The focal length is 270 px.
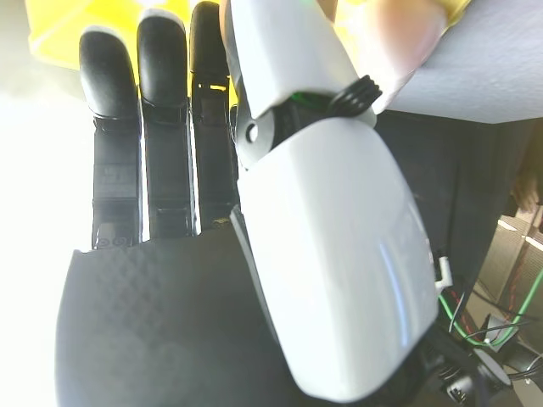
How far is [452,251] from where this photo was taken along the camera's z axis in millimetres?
700

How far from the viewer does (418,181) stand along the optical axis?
0.654 m

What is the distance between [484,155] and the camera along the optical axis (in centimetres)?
66.2

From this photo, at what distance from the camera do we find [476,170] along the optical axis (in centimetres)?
66.7
